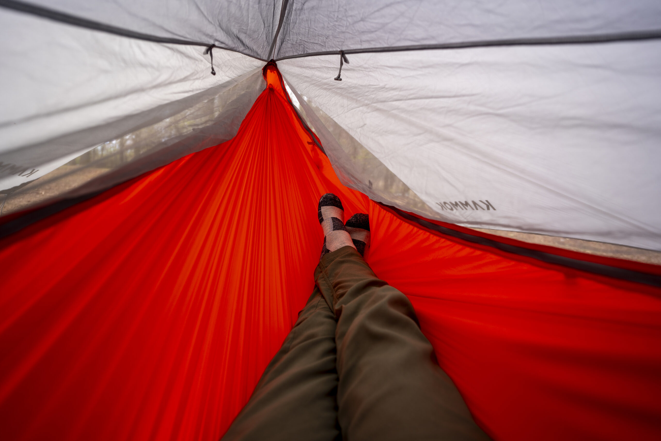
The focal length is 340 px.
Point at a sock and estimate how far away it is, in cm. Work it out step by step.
Pixel: (333, 223)
Edges: (328, 193), (337, 248)
Size in the image = √((337 - 328)² + (248 - 193)²) = 56 px
Real size ≈ 20.0 cm
Distance = focal length × real size / size in the image = 340 × 20.0 / 56 = 121.4 cm
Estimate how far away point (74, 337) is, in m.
0.742
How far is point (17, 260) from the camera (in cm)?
72.7
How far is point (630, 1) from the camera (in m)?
0.622
